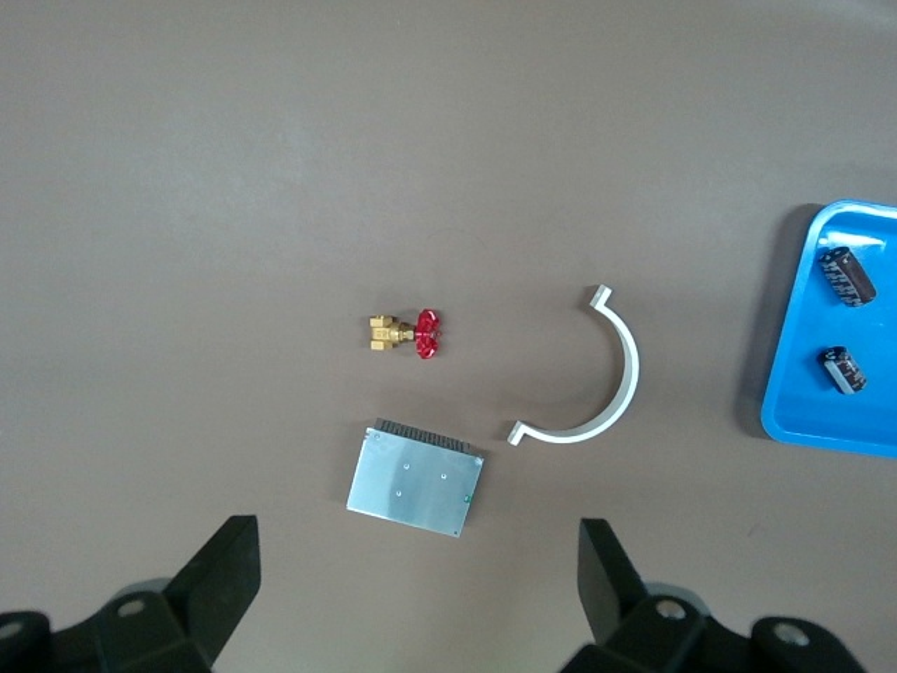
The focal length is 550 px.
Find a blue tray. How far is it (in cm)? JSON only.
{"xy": [841, 330], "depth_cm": 60.2}
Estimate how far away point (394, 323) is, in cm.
57.7
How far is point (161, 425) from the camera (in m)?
0.61
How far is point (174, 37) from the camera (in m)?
0.54
